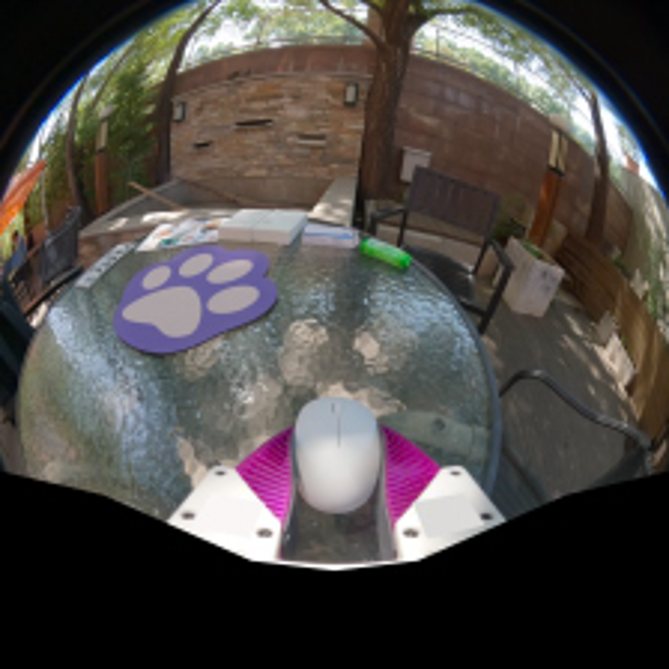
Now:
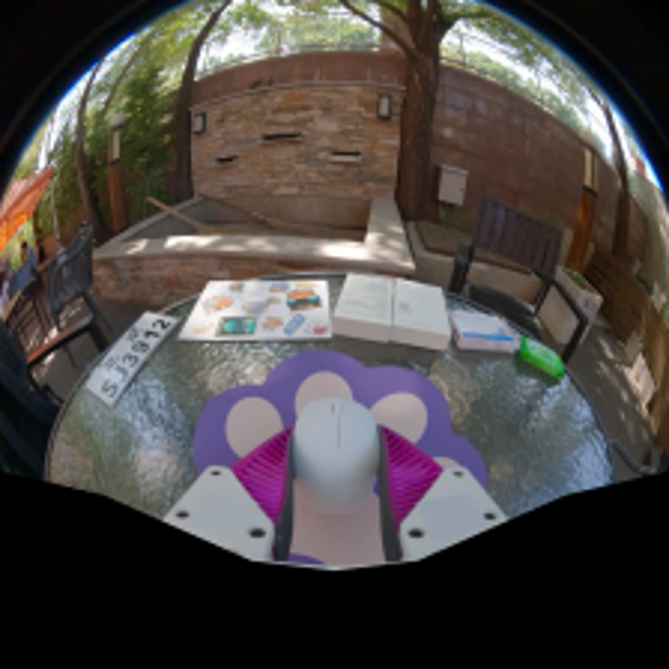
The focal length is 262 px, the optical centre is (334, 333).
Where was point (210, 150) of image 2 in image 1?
[188, 137]
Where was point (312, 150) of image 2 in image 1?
[281, 135]
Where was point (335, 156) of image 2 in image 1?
[302, 140]
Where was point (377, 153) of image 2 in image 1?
[342, 137]
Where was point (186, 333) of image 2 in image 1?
[140, 248]
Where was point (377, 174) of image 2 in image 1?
[341, 156]
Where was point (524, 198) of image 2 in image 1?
[490, 180]
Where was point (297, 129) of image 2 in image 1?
[268, 116]
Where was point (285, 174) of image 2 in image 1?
[255, 157]
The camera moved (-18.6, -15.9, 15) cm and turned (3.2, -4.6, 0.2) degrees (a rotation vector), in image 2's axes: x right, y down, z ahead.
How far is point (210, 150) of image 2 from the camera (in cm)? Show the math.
Same point in image 1: (188, 137)
Lens distortion: too large to triangulate
Depth by eye ≈ 238.1 cm
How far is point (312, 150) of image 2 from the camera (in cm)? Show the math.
Same point in image 1: (281, 135)
Lens distortion: too large to triangulate
Depth by eye ≈ 235.2 cm
